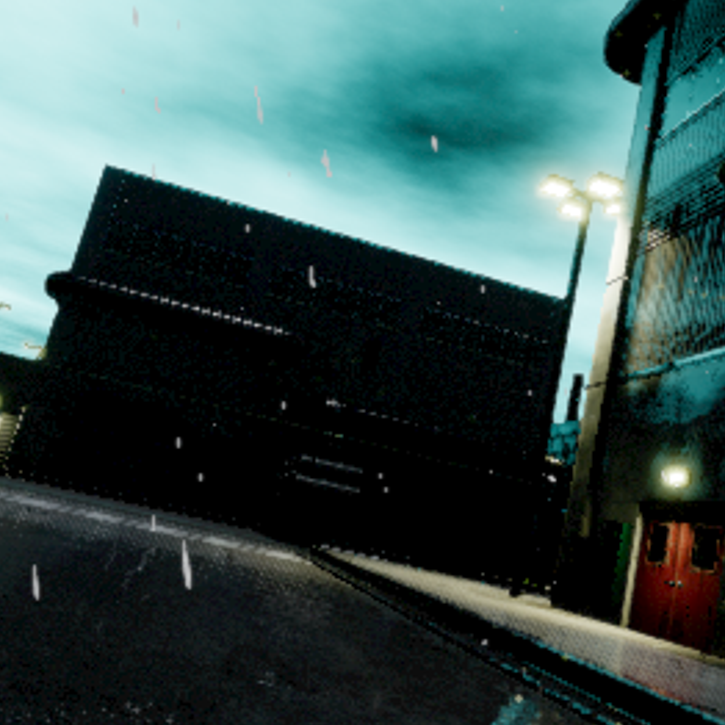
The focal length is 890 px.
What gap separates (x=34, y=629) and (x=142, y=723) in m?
1.85

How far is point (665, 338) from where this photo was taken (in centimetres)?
1731

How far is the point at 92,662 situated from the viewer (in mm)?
4767

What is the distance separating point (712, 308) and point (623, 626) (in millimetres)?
6124

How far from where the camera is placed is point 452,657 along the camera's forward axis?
27.5 ft

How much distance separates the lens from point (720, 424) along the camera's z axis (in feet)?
47.9

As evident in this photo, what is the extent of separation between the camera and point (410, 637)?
9307 millimetres

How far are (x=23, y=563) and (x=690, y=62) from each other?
1748cm

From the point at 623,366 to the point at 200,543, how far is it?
970cm

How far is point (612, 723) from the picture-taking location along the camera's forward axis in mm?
5952

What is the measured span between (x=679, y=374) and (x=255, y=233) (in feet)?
103

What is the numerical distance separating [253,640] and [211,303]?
38.3 meters

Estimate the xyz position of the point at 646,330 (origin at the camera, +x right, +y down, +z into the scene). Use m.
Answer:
(6.09, -0.72, 18.27)

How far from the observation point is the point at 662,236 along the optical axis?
61.0 feet

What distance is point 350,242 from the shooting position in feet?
150

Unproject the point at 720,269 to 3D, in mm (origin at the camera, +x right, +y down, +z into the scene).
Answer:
(6714, -1760, 15829)

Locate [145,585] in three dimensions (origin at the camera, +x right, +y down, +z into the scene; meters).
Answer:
(-2.03, 2.11, 8.88)

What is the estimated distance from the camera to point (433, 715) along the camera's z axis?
5.27 meters
